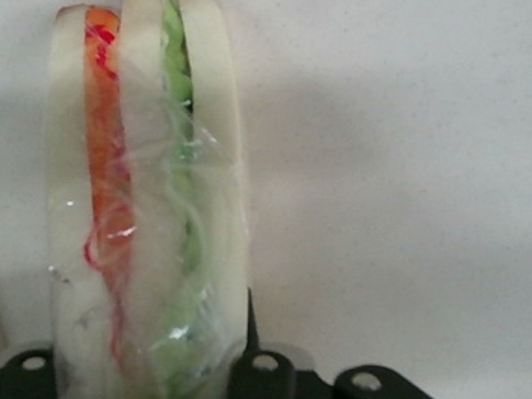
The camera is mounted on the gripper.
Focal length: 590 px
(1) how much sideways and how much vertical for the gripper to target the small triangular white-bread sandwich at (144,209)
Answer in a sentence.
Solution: For a straight-on approach to the small triangular white-bread sandwich at (144,209), shift the end effector 2 mm to the left and 42 mm up.
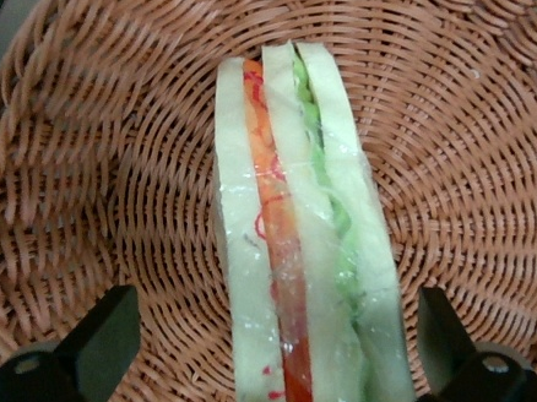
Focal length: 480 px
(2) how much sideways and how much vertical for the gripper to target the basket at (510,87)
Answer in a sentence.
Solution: For a straight-on approach to the basket, shift the end effector 98 mm to the right and 68 mm up.
